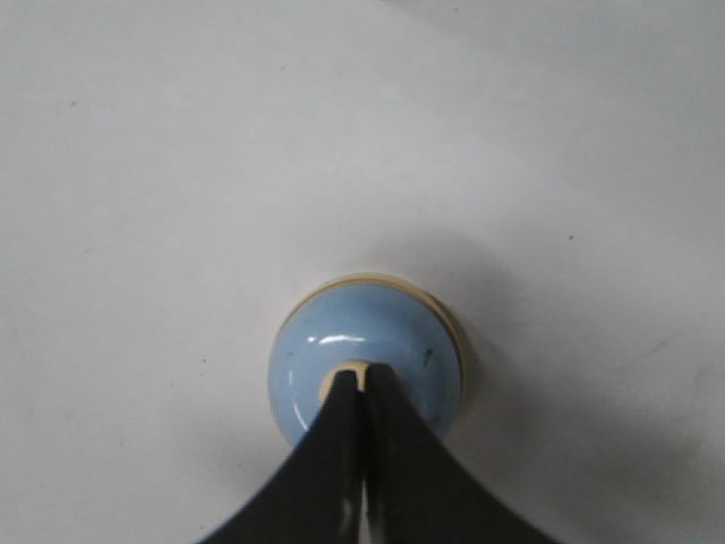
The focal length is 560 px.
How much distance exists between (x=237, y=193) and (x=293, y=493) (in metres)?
0.142

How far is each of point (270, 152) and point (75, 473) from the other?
0.134m

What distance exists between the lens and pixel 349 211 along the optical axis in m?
0.195

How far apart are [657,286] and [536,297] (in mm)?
39

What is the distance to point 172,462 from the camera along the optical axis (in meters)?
0.199

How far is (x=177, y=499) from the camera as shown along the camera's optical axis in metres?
0.199

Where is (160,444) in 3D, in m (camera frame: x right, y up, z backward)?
(-0.070, -0.066, -0.199)

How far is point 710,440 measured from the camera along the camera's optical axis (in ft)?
0.611

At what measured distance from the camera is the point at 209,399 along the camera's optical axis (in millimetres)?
198

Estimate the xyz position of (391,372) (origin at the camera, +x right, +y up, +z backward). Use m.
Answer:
(0.007, -0.023, -0.112)

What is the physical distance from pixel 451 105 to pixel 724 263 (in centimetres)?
10.4

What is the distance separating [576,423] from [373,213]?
99mm

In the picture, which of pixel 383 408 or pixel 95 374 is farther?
pixel 95 374

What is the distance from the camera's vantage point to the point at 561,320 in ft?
0.623

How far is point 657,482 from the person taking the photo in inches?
7.39

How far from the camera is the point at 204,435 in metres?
0.198

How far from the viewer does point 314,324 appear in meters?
0.162

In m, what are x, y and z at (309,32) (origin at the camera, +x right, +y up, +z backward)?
(-0.017, 0.079, -0.196)

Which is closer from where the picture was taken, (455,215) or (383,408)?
(383,408)

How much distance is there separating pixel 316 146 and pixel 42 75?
0.103 meters
